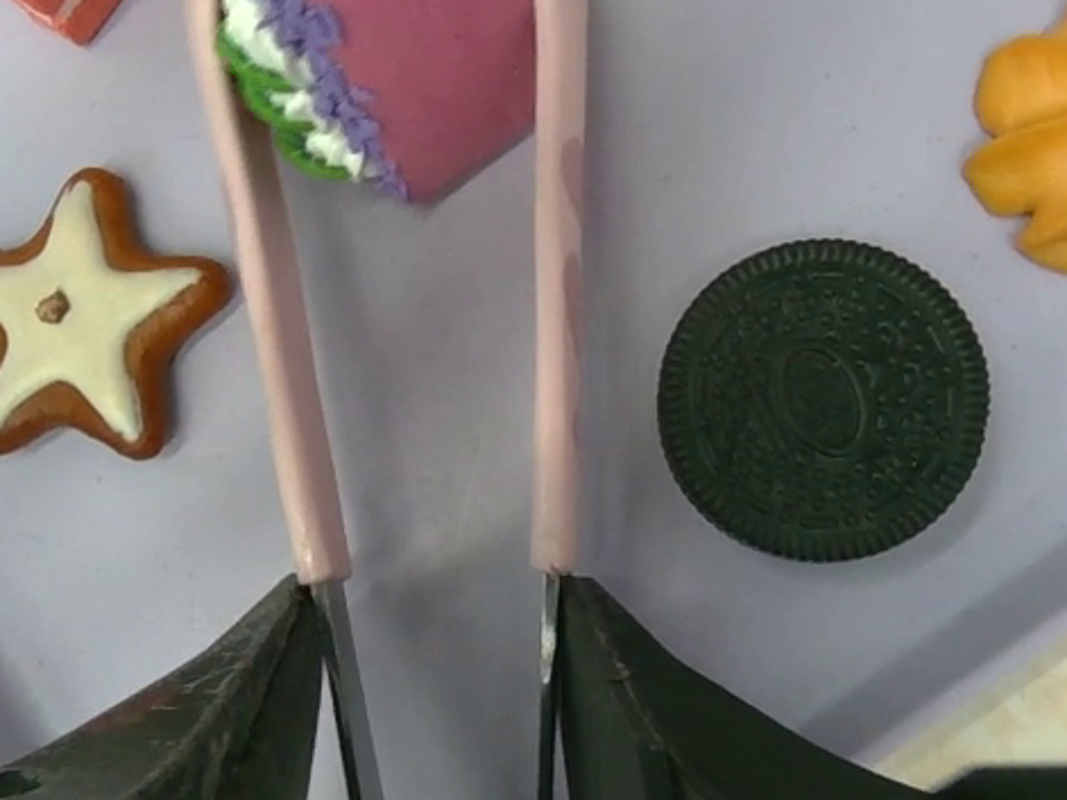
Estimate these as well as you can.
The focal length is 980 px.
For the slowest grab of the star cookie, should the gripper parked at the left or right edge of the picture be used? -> Right
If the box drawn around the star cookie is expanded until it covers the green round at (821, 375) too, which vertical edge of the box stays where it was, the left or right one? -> Left
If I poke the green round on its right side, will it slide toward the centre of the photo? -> Yes
